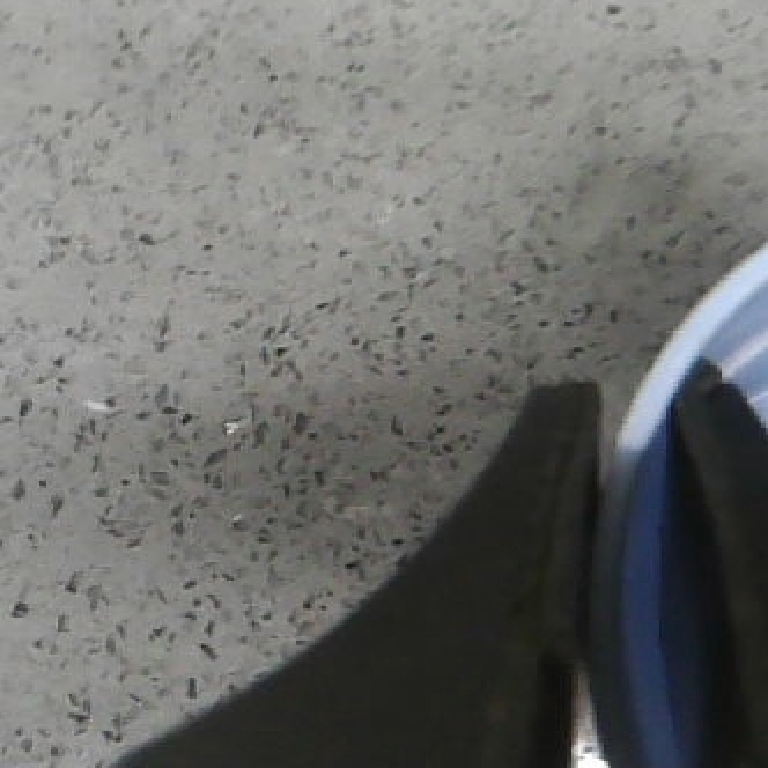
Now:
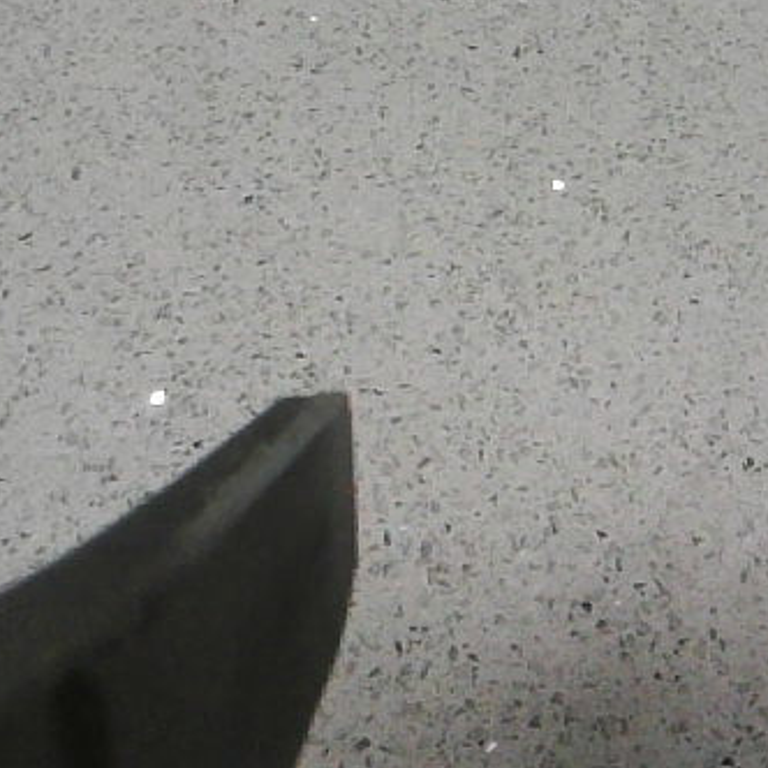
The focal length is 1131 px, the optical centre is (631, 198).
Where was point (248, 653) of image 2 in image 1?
on the gripper
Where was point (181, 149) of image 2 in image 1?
out of view
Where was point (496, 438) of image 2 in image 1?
out of view
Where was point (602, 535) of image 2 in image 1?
out of view
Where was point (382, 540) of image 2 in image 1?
out of view
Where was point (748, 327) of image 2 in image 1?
out of view
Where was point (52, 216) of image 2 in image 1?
out of view
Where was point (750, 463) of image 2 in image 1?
out of view
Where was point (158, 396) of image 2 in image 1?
out of view
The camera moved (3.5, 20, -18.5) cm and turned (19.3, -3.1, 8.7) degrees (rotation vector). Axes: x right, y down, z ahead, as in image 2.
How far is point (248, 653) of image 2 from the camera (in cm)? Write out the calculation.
In image 1: it moves with the camera, so can't triangulate
Depth by eye ≈ 8.9 cm
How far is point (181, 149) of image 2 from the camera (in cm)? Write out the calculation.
In image 1: out of view, so can't triangulate
Depth by eye ≈ 32.1 cm
